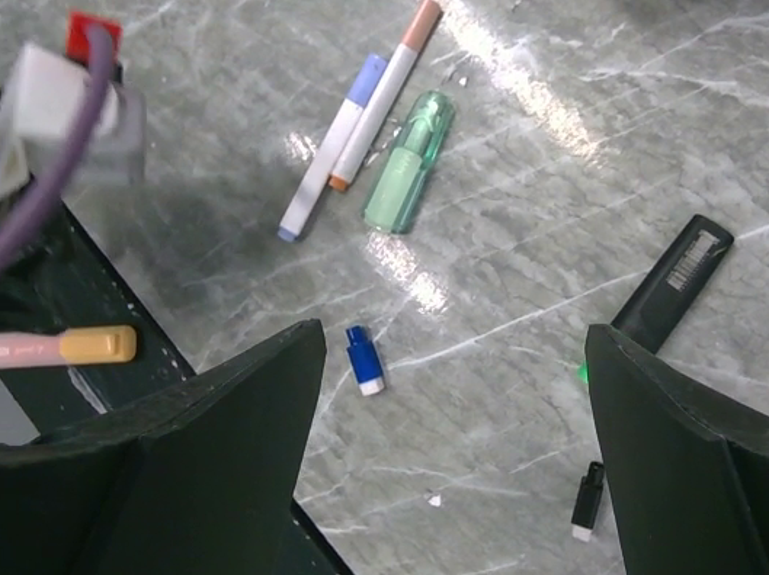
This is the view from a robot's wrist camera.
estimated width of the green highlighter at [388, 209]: 2 centimeters
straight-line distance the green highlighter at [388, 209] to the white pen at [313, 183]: 5 centimeters
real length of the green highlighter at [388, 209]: 9 centimeters
